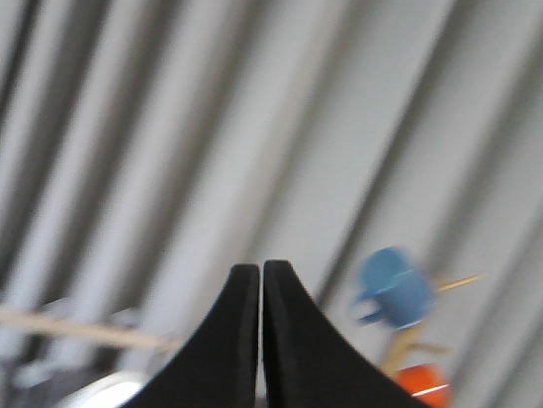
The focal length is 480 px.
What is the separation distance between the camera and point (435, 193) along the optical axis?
68.1cm

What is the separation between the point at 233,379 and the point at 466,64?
63.4cm

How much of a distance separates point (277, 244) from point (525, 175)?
0.363 meters

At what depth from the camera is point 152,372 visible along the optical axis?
0.660m

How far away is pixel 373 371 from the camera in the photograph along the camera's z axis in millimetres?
72

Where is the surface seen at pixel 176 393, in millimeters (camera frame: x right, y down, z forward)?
(-13, 25, 68)

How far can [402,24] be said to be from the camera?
58.9 centimetres

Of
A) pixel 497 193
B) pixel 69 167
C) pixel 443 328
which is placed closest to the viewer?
pixel 69 167

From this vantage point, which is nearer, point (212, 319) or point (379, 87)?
point (212, 319)

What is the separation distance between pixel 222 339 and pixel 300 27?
1.782 feet

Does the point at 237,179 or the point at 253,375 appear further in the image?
the point at 237,179

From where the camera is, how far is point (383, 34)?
592 millimetres

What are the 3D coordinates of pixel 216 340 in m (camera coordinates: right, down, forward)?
(-0.009, 0.022, 0.081)

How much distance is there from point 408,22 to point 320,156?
7.87 inches

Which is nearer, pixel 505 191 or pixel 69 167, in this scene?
pixel 69 167

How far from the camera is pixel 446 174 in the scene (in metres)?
0.673

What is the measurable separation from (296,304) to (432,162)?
61.4cm

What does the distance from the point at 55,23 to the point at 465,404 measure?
0.821 meters

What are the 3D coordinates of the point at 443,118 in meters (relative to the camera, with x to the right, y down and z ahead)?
(0.228, -0.114, 0.640)

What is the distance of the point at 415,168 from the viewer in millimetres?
662

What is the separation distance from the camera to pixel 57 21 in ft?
1.748

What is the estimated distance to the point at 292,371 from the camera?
0.072 m

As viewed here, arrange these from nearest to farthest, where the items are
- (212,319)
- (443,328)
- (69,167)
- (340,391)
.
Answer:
1. (340,391)
2. (212,319)
3. (69,167)
4. (443,328)
